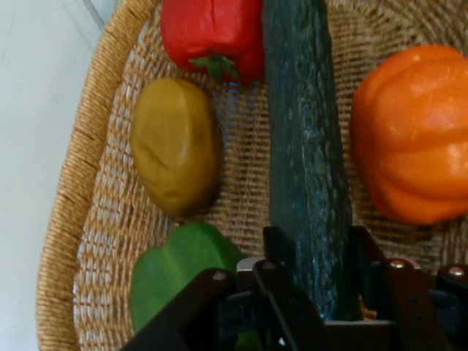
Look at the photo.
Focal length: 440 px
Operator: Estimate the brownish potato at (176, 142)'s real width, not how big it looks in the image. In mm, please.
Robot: Something like 59 mm.
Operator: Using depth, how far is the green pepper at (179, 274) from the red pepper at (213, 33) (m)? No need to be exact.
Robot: ~0.14 m
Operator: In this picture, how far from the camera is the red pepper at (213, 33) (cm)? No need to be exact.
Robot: The camera is 27 cm from the red pepper at (213, 33).
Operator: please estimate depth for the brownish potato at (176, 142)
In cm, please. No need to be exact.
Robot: Looks like 27 cm.
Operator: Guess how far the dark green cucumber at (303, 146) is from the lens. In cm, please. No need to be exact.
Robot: Close to 18 cm.
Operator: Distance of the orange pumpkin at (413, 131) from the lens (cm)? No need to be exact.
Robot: Depth: 18 cm.
